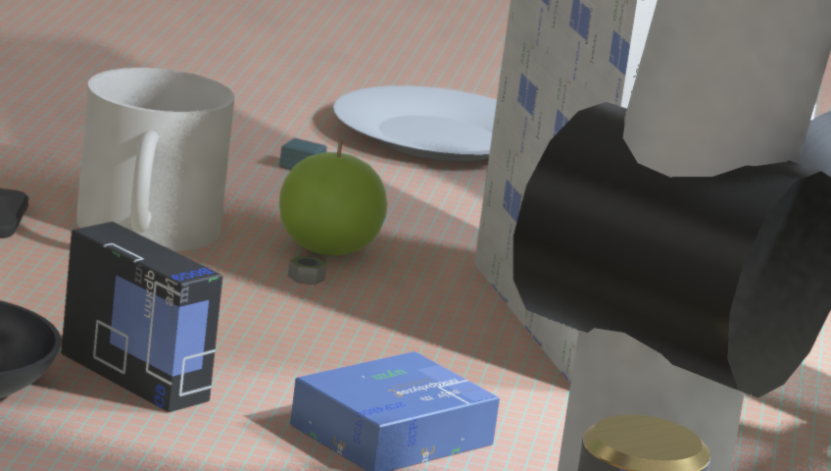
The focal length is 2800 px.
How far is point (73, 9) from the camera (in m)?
2.13
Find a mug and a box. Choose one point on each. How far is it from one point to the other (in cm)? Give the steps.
Mug: at (156, 155), depth ≈ 164.5 cm
Box: at (394, 412), depth ≈ 141.4 cm
Difference in the image plane ≈ 19.7 cm
Depth difference = 164.5 - 141.4 = 23.1 cm
Total distance = √(difference in the image plane² + depth difference²) = √(19.7² + 23.1²) = 30.4 cm
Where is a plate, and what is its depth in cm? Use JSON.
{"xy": [422, 120], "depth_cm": 196.5}
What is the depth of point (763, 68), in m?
1.19
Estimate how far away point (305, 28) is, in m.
2.16
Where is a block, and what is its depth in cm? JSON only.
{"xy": [298, 152], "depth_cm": 183.2}
